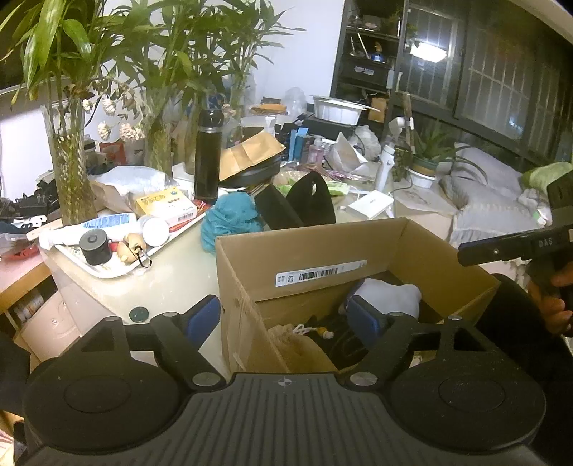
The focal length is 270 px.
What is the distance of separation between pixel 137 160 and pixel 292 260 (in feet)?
2.89

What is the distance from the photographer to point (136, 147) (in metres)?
0.86

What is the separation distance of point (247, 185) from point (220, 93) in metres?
0.39

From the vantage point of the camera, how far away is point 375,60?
129.5 centimetres

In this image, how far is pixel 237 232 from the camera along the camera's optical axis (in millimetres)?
475

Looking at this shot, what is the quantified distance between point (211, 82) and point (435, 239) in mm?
776

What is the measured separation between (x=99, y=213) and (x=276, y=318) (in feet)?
1.68

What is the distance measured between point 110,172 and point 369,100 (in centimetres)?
151.7

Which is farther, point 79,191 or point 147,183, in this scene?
point 147,183

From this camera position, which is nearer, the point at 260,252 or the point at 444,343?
the point at 444,343

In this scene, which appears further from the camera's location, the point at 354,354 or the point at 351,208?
the point at 351,208

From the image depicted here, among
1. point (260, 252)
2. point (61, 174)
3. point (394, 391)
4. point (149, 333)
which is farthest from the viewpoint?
point (61, 174)

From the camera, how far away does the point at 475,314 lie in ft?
0.71

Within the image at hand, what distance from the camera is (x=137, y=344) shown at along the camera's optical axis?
0.08m

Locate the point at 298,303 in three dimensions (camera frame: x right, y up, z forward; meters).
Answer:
(0.017, -0.079, 0.317)

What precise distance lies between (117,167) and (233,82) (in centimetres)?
51.4

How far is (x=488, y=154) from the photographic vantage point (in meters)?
1.61

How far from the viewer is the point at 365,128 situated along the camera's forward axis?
1.30 m

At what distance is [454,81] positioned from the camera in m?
1.71

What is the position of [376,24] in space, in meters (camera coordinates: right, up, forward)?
(0.603, 1.382, 1.225)

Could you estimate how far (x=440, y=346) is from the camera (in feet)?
0.23

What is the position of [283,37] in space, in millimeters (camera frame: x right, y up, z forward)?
(-2, 1304, 1368)

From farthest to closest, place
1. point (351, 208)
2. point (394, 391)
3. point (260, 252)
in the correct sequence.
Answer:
1. point (351, 208)
2. point (260, 252)
3. point (394, 391)
